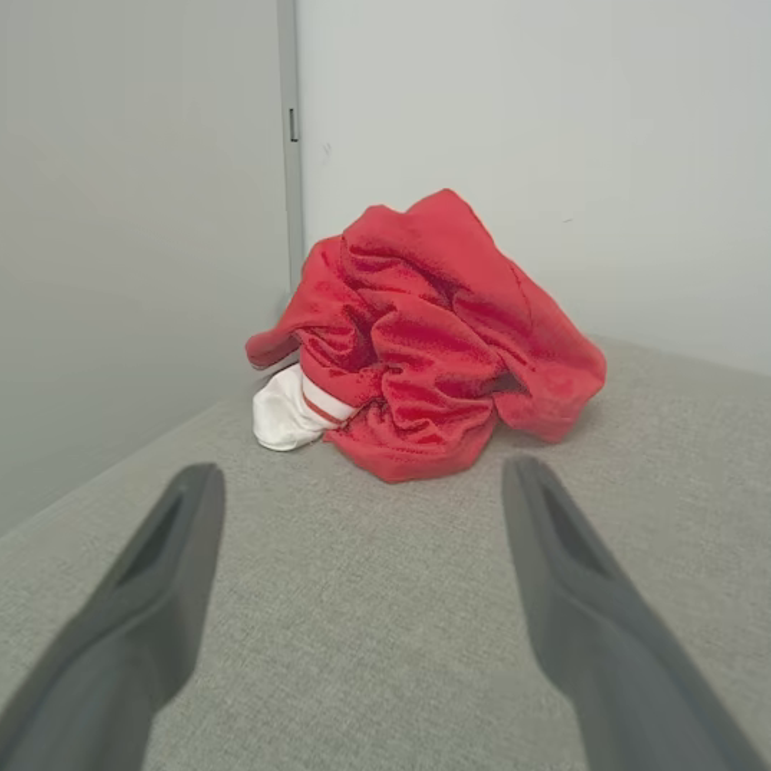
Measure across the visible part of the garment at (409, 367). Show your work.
Physical size ≈ 14.0 cm
Edges: (329, 441), (518, 269)
Apparent size = √((518 − 329)² + (441 − 269)²) = 256 px
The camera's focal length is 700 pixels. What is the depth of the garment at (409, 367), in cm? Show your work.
Depth = focal length × physical size ÷ apparent size = 700 × 14.0 ÷ 256 = 38.3 cm
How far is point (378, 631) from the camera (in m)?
0.28
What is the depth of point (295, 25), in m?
0.80
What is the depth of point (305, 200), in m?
0.90
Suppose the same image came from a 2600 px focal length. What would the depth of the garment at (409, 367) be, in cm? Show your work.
Depth = focal length × physical size ÷ apparent size = 2600 × 14.0 ÷ 256 = 142.2 cm
